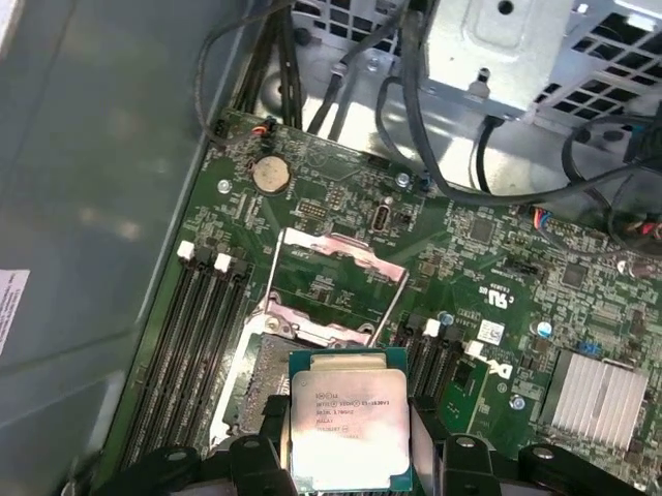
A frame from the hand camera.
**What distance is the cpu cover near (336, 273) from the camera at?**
Somewhere near 23.0 centimeters.

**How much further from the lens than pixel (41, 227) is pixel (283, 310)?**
It's 9.2 centimeters deeper.

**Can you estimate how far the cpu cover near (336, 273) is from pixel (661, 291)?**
Somewhere around 18.5 centimeters.

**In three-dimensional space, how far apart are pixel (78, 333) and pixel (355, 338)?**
It comes to 12.9 centimeters.

